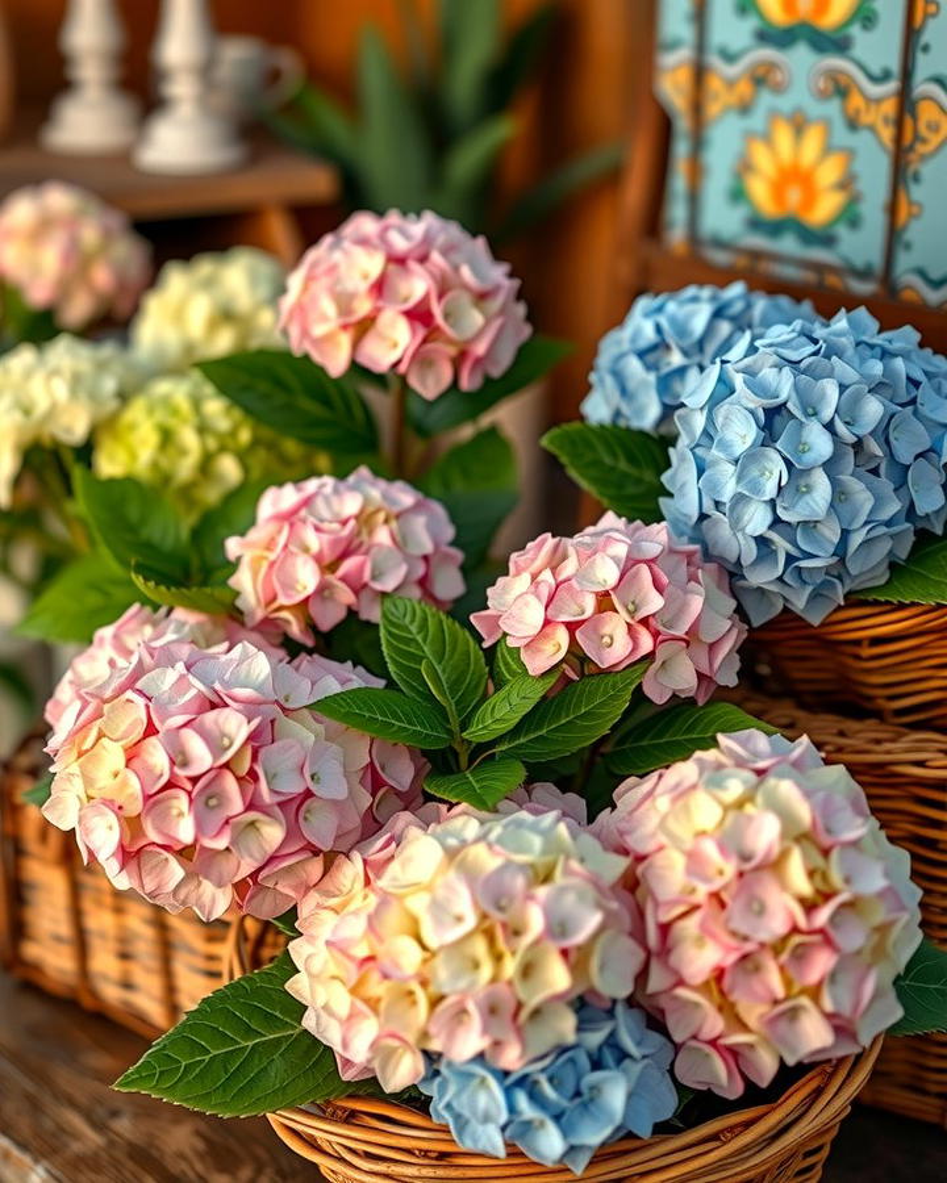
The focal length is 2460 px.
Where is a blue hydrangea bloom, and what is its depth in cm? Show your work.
Pixel: (562, 1091)
Edge pixels: (436, 1120), (670, 1067)
Size in the image = sqrt((670 - 436)^2 + (1120 - 1067)^2) = 240 px
Actual size: about 9.6 cm
Depth = focal length * actual size / size in the image = 2460 * 9.6 / 240 = 98.4 cm
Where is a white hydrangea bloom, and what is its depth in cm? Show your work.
Pixel: (209, 309)
Edge pixels: (132, 345), (284, 274)
Size in the image = sqrt((284 - 132)^2 + (345 - 274)^2) = 168 px
Actual size: about 10.8 cm
Depth = focal length * actual size / size in the image = 2460 * 10.8 / 168 = 158.1 cm
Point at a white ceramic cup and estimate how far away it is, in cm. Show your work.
Pixel: (253, 75)
Edge pixels: (211, 84), (304, 65)
Size in the image = sqrt((304 - 211)^2 + (84 - 65)^2) = 95 px
Actual size: about 9.5 cm
Depth = focal length * actual size / size in the image = 2460 * 9.5 / 95 = 246.0 cm
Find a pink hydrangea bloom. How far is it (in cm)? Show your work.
Pixel: (220, 774)
Edge pixels: (54, 772), (422, 777)
Size in the image = sqrt((422 - 54)^2 + (777 - 772)^2) = 368 px
Actual size: about 16.0 cm
Depth = focal length * actual size / size in the image = 2460 * 16.0 / 368 = 107.0 cm
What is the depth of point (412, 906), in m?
1.00
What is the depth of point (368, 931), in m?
1.01
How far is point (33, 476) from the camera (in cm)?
144.6
